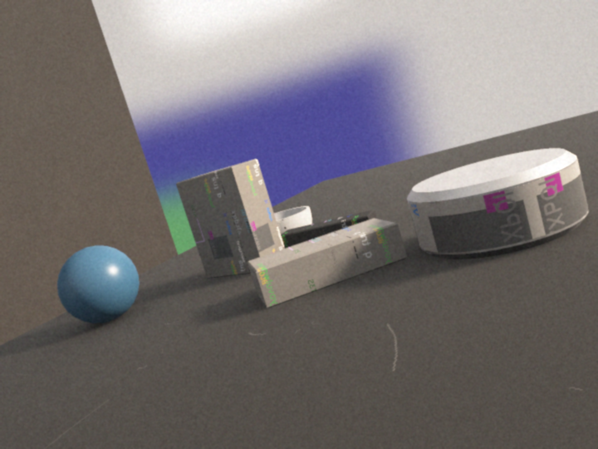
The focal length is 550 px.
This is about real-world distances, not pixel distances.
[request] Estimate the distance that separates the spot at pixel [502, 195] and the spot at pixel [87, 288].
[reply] 24.4cm
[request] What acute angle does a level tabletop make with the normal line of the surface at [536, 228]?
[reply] 0 degrees
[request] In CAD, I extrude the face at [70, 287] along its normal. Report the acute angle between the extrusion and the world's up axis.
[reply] 75 degrees
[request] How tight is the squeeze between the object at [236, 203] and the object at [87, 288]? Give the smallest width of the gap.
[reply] 4.8cm
